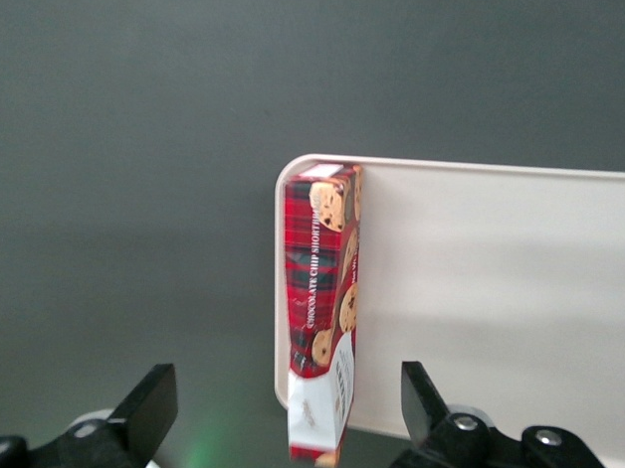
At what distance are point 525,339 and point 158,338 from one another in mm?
327

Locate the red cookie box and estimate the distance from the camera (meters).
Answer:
(321,306), 0.211 meters

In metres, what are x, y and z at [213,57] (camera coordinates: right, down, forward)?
(-0.074, -0.132, 0.289)

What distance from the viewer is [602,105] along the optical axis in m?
0.251

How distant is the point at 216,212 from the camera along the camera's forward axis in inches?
12.77

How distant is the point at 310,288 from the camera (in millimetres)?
208

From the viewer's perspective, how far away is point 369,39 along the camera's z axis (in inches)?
10.44

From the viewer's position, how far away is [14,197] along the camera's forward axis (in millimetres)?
352

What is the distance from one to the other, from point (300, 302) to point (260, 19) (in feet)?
0.665

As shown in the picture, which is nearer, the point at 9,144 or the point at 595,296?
the point at 595,296

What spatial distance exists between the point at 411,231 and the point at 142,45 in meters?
0.249

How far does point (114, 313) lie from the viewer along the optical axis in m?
0.372

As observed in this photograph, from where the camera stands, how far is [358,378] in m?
0.330

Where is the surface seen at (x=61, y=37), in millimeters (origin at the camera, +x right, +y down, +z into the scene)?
(-197, -154, 305)

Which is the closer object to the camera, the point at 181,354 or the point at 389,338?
the point at 389,338

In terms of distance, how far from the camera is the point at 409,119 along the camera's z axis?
27.4 centimetres

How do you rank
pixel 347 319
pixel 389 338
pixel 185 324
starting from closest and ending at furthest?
pixel 347 319
pixel 389 338
pixel 185 324

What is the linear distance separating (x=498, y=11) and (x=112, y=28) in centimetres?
27.6

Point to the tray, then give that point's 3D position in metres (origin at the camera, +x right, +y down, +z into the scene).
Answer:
[471, 295], at (0.124, 0.048, 0.299)
